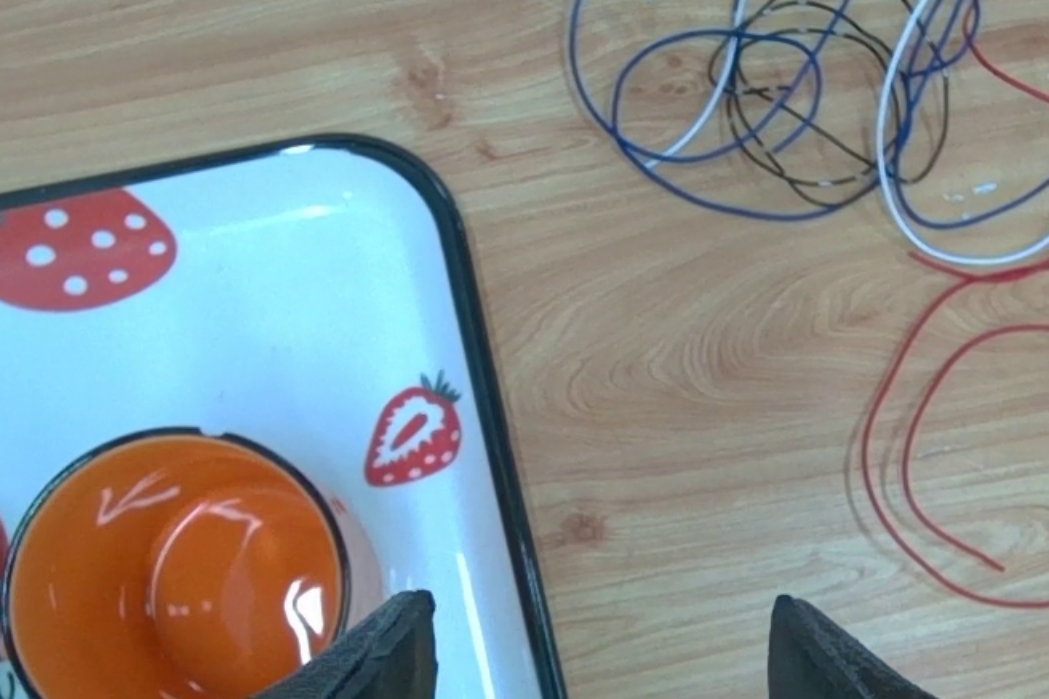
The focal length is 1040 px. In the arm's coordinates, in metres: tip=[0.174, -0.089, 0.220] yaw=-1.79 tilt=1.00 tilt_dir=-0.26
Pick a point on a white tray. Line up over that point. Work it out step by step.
White tray: at (290, 295)
Where the gripper would land: (566, 626)
Offset right in the image: about -0.098 m
Offset up in the image: about 0.114 m
Image right, in the arm's axes = (cos(yaw), sin(yaw)) = (cos(-1.79), sin(-1.79)) = (-0.217, -0.976)
Image up, in the arm's axes = (-sin(yaw), cos(yaw)) = (0.976, -0.217)
Move = offset right * image right + offset up * image up = -0.098 * (-0.217, -0.976) + 0.114 * (0.976, -0.217) = (0.133, 0.071) m
Target = tip + move = (0.174, -0.089) + (0.133, 0.071) = (0.307, -0.018) m
Length of the move = sqrt(0.133^2 + 0.071^2) = 0.151 m
Already lined up (within 0.02 m)? 0.151 >= 0.02, so no
